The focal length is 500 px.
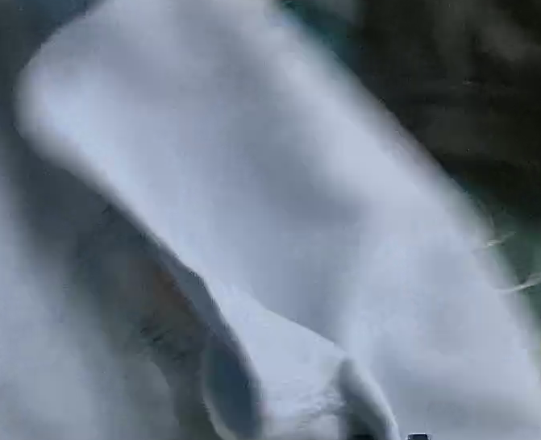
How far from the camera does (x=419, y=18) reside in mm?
262

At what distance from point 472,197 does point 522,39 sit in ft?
0.325

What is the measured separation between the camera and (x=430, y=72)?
26.0 centimetres

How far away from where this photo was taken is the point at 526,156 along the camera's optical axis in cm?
24.5

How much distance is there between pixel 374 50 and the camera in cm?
32.4

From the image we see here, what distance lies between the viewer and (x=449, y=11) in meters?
0.247

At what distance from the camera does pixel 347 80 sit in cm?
30.4

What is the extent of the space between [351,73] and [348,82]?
10 mm

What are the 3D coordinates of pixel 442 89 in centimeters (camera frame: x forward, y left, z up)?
(25.6, -9.0, 7.5)

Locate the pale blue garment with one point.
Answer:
(160, 220)

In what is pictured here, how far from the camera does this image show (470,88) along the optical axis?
24.8 cm

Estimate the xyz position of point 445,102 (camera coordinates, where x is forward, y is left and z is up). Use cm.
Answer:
(25.7, -9.2, 6.8)

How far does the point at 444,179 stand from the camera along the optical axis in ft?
0.901
